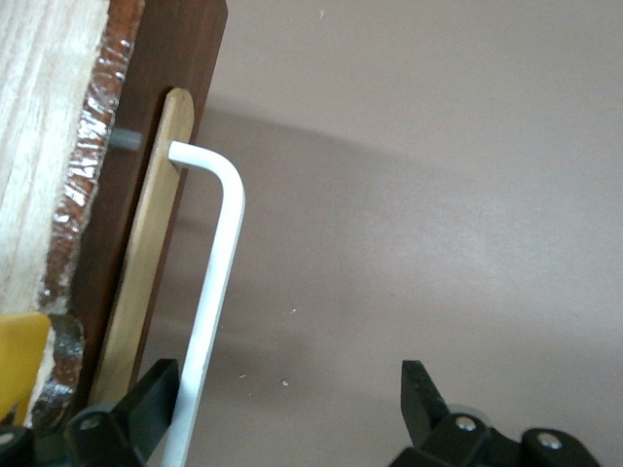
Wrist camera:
Q1. Which one's nearer, the handle at x=214, y=281 or the point at x=266, y=411?
A1. handle at x=214, y=281

Q2. Would you say the point at x=156, y=310 or the point at x=51, y=373 is farther from the camera?
A2. point at x=156, y=310

Q3. dist the handle at x=214, y=281 to the point at x=156, y=310? I need it in mm. Just the number.
A3. 174

Q4. Depth to the point at x=607, y=422, please. I need it in mm. Just the number.
A4. 294

Q5. How far away from the viewer does the point at x=572, y=178 sit? I need it in mm. Just the number.
A5. 305

Q6. Tell me the distance from the camera to the point at x=515, y=244. I need it in mm. Just the number.
A6. 300

Q7. Camera-to-point at x=312, y=53 range? I need it in mm. Just the number.
A7. 304

